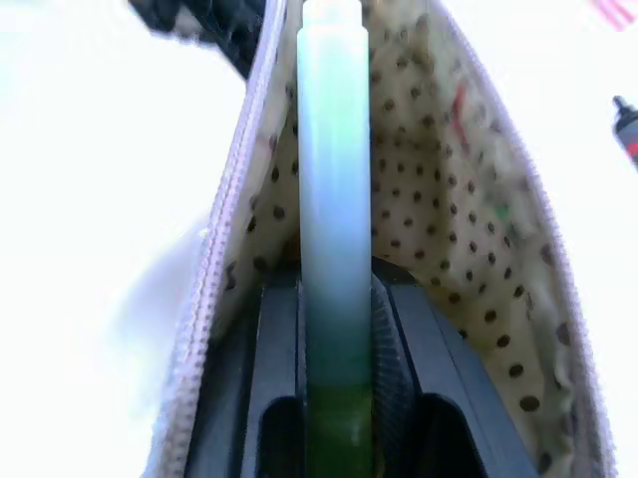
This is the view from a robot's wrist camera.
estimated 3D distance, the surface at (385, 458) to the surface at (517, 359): 3.2 centimetres
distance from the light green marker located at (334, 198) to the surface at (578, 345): 4.8 centimetres
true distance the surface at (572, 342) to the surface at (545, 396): 1.3 centimetres
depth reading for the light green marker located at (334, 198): 7.8 centimetres
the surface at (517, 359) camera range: 7.6 centimetres
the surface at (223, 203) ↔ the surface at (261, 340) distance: 2.3 centimetres
